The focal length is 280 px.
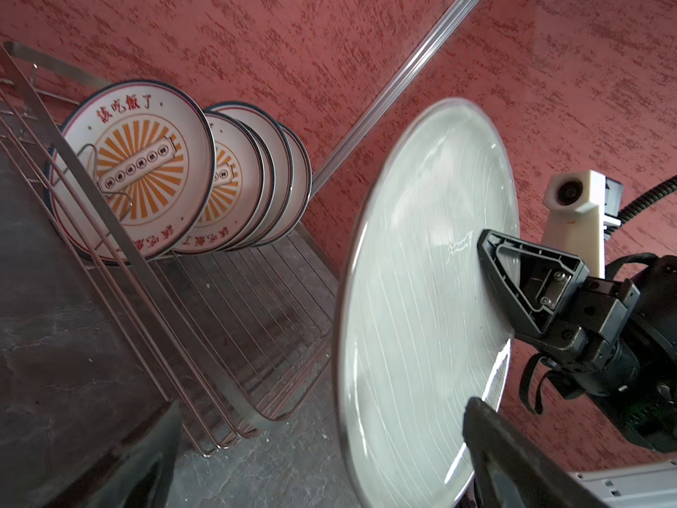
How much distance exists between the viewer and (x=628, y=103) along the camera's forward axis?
63.1cm

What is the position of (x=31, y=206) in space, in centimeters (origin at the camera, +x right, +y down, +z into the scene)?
(-32.0, -4.6, 27.8)

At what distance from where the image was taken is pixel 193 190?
0.901 feet

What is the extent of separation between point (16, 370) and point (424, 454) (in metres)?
0.282

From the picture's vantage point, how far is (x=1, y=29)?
312mm

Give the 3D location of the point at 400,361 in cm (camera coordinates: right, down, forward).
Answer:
(2.9, 4.8, 13.8)

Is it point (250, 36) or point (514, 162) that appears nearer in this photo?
point (250, 36)

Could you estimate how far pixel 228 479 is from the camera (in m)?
0.254

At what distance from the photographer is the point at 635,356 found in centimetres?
26.2

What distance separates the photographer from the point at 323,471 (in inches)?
13.39

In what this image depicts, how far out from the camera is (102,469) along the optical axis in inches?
2.51

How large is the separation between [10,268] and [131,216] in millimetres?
100

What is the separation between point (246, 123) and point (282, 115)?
0.987ft

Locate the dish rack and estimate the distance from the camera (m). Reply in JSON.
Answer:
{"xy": [227, 308], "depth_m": 0.397}

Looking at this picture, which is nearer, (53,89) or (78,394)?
(78,394)

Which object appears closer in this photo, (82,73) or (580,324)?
(580,324)

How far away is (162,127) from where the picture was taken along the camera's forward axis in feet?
0.946

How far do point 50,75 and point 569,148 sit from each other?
95.6cm
